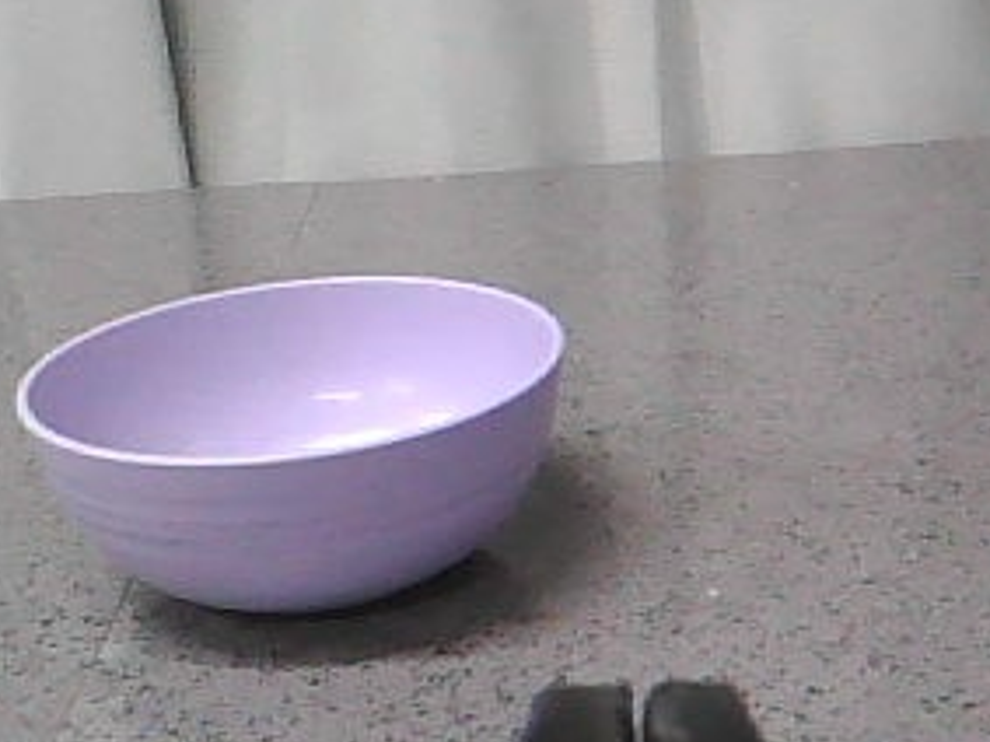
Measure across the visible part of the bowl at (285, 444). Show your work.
Actual size ≈ 11.6 cm
Edge pixels: (36, 444), (547, 444)
Size in the image = 547 - 36 = 511 px
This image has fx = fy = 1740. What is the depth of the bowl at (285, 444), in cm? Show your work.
Depth = focal length × actual size / size in the image = 1740 × 11.6 / 511 = 39.5 cm
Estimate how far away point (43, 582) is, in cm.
45.2
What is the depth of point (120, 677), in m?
0.404
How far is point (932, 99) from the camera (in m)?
0.881
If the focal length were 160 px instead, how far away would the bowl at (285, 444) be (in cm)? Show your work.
Depth = focal length × actual size / size in the image = 160 × 11.6 / 511 = 3.6 cm
